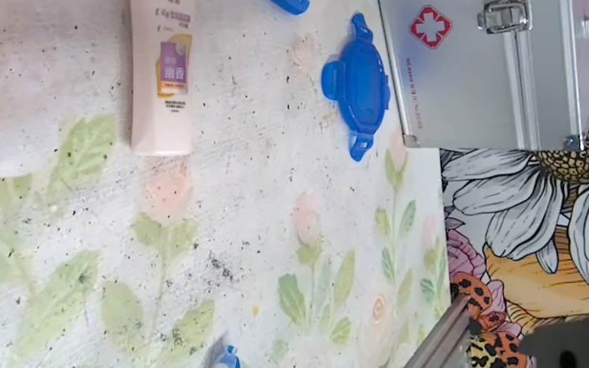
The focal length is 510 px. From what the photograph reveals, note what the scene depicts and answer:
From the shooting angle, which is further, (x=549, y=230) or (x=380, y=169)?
(x=549, y=230)

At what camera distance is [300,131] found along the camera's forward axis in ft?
1.405

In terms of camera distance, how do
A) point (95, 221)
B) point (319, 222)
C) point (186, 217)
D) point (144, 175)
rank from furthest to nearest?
point (319, 222) > point (186, 217) > point (144, 175) > point (95, 221)

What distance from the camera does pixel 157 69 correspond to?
26.6cm

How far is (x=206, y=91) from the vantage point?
1.096 ft

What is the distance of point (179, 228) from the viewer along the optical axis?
1.052ft

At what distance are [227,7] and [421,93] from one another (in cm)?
27.8

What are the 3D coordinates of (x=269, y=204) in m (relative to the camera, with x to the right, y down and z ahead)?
(-0.022, 0.013, 0.398)

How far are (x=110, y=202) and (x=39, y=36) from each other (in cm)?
9.2

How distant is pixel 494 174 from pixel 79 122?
59.7 cm

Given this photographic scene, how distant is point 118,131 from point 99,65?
0.036 m

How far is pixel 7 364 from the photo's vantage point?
0.232 meters

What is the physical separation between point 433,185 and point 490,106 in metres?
0.164

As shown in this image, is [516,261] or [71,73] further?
[516,261]

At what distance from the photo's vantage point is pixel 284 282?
0.419m

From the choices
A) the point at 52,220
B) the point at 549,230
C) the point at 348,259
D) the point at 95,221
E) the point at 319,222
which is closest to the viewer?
the point at 52,220

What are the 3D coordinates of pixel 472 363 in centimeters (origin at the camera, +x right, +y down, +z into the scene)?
(24.2, 23.4, 81.4)

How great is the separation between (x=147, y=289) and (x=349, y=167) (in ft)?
0.821

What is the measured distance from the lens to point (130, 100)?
28.1 centimetres

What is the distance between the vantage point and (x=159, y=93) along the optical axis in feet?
0.875

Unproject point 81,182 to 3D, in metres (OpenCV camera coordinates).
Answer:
(-0.114, -0.001, 0.257)

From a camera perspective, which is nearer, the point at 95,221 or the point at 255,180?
the point at 95,221

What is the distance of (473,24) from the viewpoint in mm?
499
